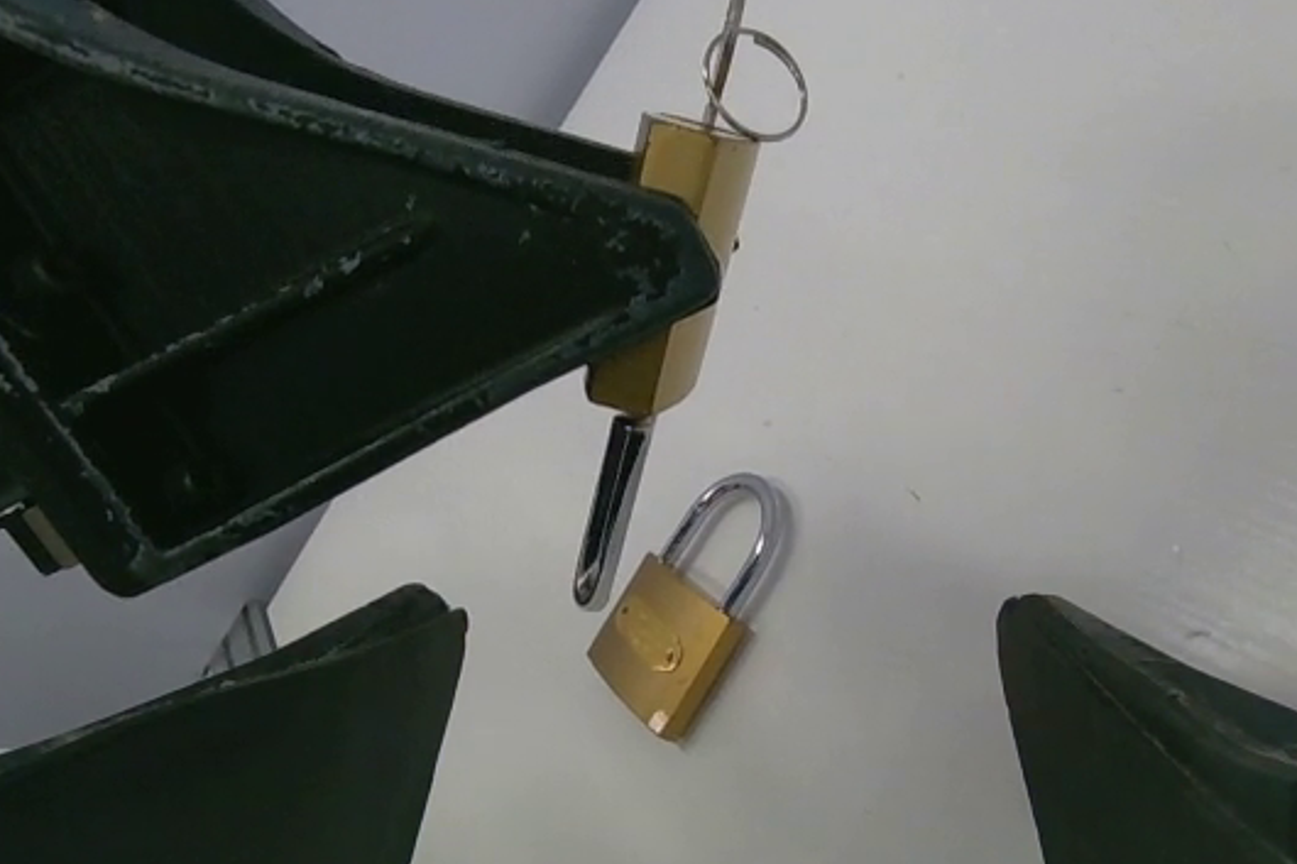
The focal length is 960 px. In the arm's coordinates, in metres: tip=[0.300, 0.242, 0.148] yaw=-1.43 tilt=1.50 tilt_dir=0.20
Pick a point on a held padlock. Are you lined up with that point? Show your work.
Held padlock: at (659, 368)
Going straight down, the gripper lands at: (1118, 805)
Error right in the image ≈ 0.016 m, ignoring height (the point only appears left of the landing spot because of the viewpoint)
Error up in the image ≈ 0.019 m
Image right, in the arm's axes = (cos(yaw), sin(yaw)) = (cos(-1.43), sin(-1.43)) = (0.140, -0.990)
Image up, in the arm's axes = (-sin(yaw), cos(yaw)) = (0.990, 0.140)
Move = error right × image right + error up × image up = 0.016 × (0.140, -0.990) + 0.019 × (0.990, 0.140) = (0.021, -0.013) m
Goal = tip + move = (0.300, 0.242) + (0.021, -0.013) = (0.321, 0.229) m
Distance to move = √(0.021² + (-0.013)²) = 0.025 m
Lined up (within 0.02 m)? 0.025 ≥ 0.02, so no
